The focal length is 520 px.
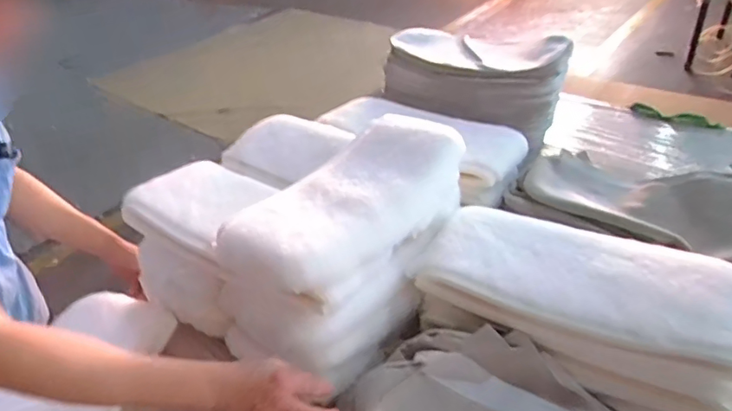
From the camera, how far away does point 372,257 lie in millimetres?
777

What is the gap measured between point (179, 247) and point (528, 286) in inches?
21.68

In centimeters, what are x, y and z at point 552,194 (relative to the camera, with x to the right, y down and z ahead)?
(36.8, -2.2, 103.3)

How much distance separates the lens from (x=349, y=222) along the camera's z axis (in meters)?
0.781

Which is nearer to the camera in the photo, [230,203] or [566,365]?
[566,365]

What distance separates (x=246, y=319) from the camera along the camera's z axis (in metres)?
0.847

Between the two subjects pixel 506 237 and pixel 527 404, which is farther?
pixel 506 237

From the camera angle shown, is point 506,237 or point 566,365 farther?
point 506,237

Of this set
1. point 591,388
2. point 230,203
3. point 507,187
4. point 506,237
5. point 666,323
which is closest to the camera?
point 666,323

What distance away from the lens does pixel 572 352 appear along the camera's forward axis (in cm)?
76.2

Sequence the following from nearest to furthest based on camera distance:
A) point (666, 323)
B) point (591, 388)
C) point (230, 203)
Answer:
point (666, 323) < point (591, 388) < point (230, 203)

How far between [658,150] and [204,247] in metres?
1.181

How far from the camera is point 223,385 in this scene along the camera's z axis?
0.653 metres

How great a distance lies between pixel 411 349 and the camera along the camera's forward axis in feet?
2.637

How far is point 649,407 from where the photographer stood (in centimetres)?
73.3

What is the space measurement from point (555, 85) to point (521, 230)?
54.1cm

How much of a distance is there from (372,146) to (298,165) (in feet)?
0.488

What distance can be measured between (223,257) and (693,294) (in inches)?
26.39

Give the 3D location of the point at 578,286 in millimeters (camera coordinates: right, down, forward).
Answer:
(310, 119, 764)

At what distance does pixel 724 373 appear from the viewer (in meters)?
0.659

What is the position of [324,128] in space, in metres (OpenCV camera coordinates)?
(-0.088, -0.163, 1.107)

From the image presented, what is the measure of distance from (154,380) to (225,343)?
272 millimetres

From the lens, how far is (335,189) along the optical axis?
0.856 metres
